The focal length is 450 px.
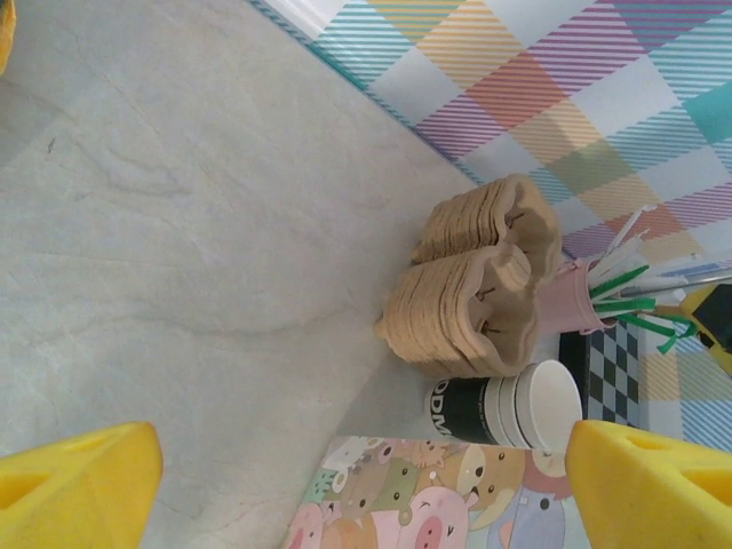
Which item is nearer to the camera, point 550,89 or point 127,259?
point 127,259

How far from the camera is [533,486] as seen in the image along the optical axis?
0.25 meters

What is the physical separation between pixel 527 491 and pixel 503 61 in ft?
1.50

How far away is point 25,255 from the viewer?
12.23 inches

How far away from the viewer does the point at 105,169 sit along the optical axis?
35.5 centimetres

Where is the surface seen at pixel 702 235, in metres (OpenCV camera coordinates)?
(0.554, -0.066, 0.717)

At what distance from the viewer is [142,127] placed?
1.251 feet

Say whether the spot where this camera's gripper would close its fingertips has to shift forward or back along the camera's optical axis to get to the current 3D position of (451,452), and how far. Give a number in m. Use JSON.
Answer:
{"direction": "forward", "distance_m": 0.214}

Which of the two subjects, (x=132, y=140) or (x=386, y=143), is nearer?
(x=132, y=140)

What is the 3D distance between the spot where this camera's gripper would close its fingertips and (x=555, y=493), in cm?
19.4

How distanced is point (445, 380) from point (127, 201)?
0.37 m

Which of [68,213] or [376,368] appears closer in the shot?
[68,213]

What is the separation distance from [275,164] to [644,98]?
0.43 meters

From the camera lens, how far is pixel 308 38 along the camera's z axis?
53.1 centimetres

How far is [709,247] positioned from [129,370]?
2.847ft

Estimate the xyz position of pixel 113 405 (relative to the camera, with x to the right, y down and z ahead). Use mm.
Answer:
(-178, 94, 324)

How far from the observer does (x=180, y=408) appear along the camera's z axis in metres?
0.35

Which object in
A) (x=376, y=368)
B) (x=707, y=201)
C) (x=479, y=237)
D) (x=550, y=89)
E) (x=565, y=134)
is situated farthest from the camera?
(x=707, y=201)

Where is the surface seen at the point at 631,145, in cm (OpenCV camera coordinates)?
(35.7, -17.1, 58.4)

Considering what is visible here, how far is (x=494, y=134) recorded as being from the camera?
2.009 feet

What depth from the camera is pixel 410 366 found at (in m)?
0.51

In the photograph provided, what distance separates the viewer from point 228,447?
1.203ft

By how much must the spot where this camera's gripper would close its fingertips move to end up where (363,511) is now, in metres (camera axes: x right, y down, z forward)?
(0.002, 0.135, 0.230)

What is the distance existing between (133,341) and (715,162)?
711 millimetres

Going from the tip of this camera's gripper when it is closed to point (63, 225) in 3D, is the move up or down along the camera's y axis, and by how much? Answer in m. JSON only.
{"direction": "up", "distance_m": 0.072}

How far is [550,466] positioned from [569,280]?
394 millimetres

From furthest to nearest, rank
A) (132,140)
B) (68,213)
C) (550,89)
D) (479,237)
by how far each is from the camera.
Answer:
(550,89) > (479,237) > (132,140) > (68,213)
